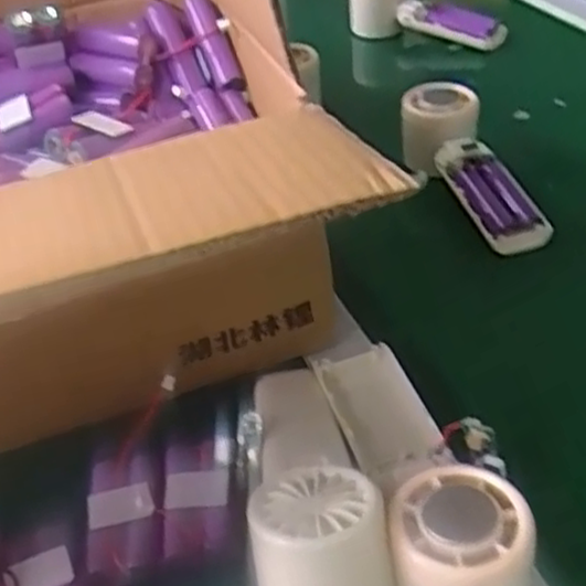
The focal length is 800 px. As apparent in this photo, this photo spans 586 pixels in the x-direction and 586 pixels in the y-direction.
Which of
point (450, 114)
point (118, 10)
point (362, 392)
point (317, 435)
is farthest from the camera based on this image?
point (450, 114)

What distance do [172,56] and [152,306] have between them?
18.5 cm

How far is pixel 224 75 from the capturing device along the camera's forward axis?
508 millimetres

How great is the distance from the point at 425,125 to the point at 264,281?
0.25m

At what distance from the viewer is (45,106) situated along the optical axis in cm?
48.3

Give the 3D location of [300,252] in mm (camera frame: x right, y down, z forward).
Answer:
(4, -21, 421)

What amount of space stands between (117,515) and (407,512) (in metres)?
0.14

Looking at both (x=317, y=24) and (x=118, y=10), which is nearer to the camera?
(x=118, y=10)

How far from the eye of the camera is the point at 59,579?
1.175 feet

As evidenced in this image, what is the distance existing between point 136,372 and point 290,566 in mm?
161

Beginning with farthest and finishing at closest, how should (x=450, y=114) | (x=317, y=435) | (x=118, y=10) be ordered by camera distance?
(x=450, y=114), (x=118, y=10), (x=317, y=435)

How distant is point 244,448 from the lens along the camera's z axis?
40.1 centimetres

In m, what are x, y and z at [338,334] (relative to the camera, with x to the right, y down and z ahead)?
(0.027, 0.025, 0.485)

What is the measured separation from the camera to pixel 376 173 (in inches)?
12.07

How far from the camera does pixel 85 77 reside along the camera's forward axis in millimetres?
522

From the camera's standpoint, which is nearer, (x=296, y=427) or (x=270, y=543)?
(x=270, y=543)

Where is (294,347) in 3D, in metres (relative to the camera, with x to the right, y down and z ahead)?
(0.000, 0.032, 0.469)

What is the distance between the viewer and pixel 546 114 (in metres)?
0.70

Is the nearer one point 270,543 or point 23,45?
point 270,543

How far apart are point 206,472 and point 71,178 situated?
15.8 centimetres

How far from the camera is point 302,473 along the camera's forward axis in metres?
0.35

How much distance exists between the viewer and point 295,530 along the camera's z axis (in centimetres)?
31.3

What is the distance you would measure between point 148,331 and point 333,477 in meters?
0.13
